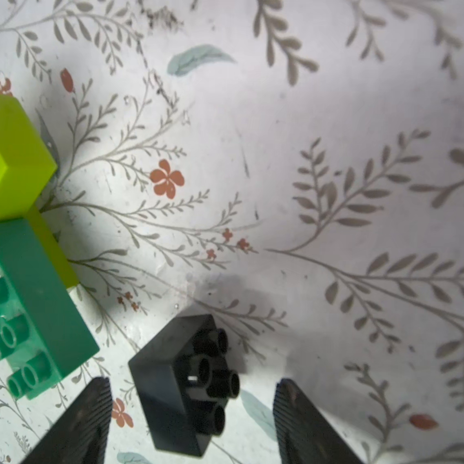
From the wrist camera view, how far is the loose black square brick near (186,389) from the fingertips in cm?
1.5 cm
